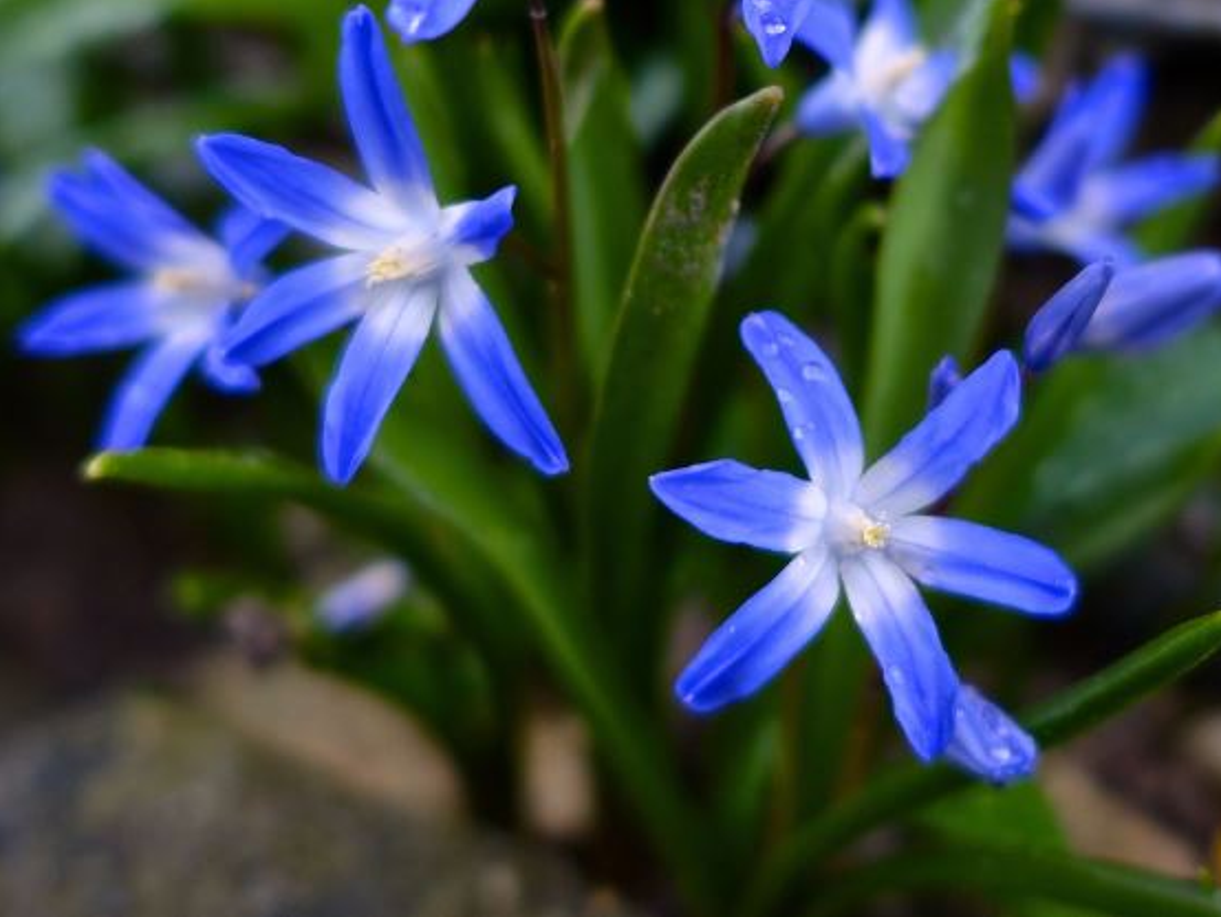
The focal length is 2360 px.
Prompt: Using depth, how far is the green stem at (556, 195) from the green leaf at (662, 360)? [m]
Response: roughly 0.018 m

Prompt: Is the spot at (964, 243) less than 0.092 m out from the lens? Reply YES or NO.
Response: NO.

Prompt: Along the viewing direction, how far away is the blue flower at (380, 270)? [m]
Response: I'd say 0.188 m.

